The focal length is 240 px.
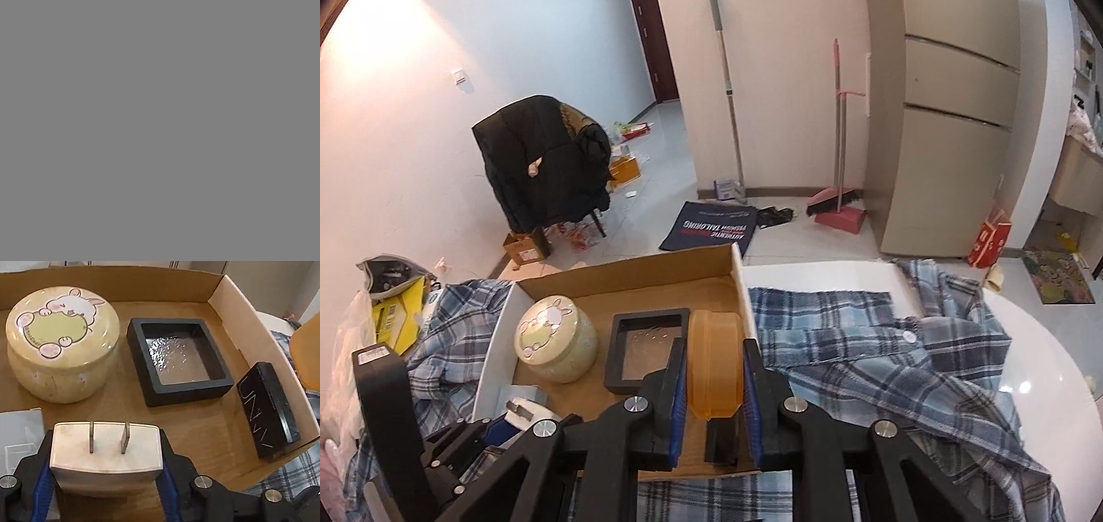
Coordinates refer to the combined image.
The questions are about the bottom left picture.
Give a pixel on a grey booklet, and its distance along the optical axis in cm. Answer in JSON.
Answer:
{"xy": [3, 446], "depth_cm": 10.6}

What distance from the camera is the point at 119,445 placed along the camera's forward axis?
9.5cm

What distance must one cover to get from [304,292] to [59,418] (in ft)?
5.886

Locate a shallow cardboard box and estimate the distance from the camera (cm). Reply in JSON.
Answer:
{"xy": [269, 347], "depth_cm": 19.8}

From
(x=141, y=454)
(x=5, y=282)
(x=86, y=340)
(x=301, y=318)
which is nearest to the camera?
(x=141, y=454)

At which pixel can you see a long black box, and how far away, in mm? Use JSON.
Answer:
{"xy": [267, 410], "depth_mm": 172}

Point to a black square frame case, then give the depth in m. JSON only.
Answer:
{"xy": [178, 361], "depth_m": 0.195}

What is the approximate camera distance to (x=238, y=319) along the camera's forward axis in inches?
8.89

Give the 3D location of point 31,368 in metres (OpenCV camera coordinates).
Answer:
(-0.068, -0.012, 0.115)

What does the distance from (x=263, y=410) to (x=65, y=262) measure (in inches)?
63.82

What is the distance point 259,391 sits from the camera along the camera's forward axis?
18.0 cm

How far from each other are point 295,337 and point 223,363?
0.211 feet

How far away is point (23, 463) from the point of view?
0.265 feet

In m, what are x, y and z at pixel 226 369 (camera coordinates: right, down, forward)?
(0.053, -0.016, 0.188)

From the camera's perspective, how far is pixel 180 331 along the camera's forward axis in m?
0.203

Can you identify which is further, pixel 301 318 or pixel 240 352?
pixel 301 318

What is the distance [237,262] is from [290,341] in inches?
43.93

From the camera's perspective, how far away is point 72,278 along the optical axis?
0.174 m

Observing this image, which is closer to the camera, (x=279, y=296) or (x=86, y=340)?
(x=86, y=340)

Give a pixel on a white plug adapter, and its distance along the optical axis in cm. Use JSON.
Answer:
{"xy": [106, 455], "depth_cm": 9.1}

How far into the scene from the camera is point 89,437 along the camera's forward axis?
0.296 feet

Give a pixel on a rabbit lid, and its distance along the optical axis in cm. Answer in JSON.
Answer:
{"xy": [62, 347], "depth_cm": 11.7}

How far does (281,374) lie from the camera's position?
0.623 ft
